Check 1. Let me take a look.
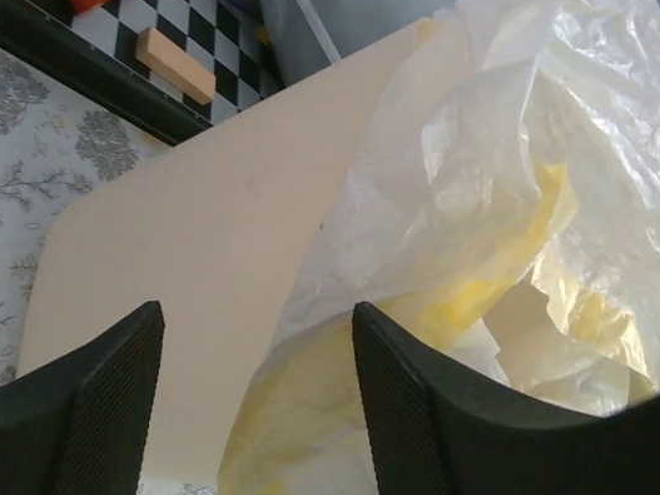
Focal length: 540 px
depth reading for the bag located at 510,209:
17.0 cm
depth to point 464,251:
16.7 cm
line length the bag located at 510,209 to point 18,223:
29.5 cm
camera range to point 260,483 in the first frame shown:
16.7 cm
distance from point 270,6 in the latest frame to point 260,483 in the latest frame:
48.1 cm
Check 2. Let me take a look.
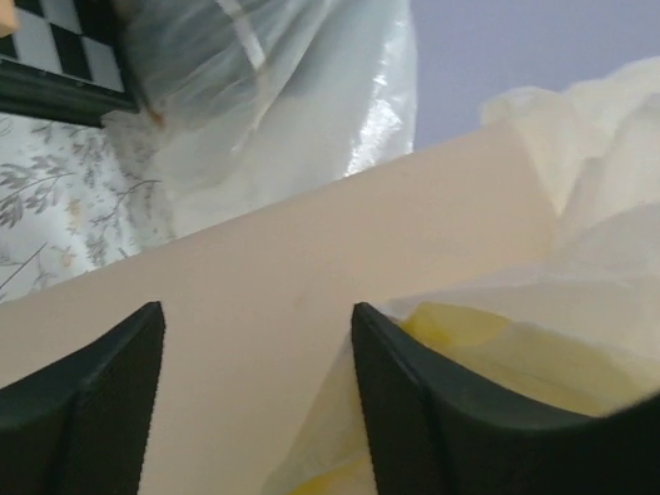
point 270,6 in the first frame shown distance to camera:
52.9 cm
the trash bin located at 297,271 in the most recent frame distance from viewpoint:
18.0 cm
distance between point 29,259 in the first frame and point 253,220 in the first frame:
18.5 cm
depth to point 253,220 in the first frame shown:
23.2 cm
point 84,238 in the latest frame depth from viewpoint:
36.1 cm
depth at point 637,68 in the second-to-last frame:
22.2 cm
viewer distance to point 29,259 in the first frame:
32.4 cm
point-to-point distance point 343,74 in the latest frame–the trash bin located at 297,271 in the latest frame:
29.2 cm
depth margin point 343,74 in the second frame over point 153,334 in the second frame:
30.2 cm
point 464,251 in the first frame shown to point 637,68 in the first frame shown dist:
11.9 cm
